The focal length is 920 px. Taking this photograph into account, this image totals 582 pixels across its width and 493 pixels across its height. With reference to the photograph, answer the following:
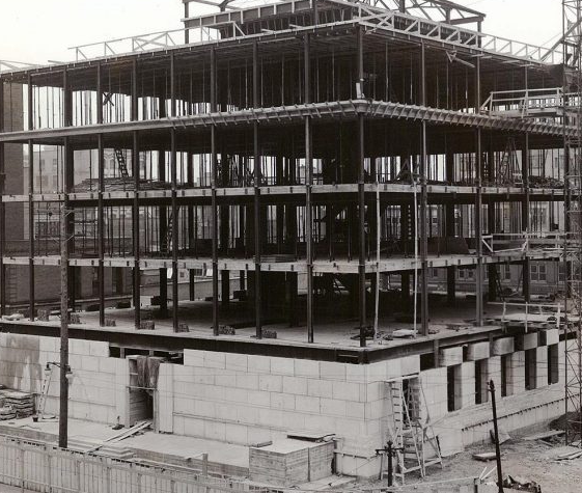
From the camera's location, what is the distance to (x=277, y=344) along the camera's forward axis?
1472 inches

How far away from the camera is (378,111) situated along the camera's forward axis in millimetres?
37095

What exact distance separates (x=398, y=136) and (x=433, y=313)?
980cm

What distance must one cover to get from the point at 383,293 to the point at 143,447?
74.4 ft

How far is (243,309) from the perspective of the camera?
52711 mm

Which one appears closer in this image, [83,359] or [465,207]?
[83,359]

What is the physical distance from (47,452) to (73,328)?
50.9 feet

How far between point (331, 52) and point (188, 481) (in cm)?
2231

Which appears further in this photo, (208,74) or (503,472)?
(208,74)

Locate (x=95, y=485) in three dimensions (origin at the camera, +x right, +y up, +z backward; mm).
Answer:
(-6185, -7568, -29253)

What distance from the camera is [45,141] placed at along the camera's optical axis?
51.1 m

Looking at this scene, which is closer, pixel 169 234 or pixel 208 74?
pixel 208 74

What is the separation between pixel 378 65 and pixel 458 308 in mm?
14602

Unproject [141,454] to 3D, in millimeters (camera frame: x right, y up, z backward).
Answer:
(-6000, -8335, -37019)

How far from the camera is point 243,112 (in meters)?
39.8

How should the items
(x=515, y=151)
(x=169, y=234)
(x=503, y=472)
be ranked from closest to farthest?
(x=503, y=472)
(x=515, y=151)
(x=169, y=234)

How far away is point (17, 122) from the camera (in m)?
69.5

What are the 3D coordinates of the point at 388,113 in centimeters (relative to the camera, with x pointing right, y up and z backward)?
(401, 546, -3771)

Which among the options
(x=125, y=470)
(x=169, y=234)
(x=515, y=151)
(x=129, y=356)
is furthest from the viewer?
(x=169, y=234)

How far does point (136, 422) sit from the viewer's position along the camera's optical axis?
138 feet

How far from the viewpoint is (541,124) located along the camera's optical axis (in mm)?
47864

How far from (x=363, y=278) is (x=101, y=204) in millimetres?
16150

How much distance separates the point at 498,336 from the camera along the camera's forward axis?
4322 cm
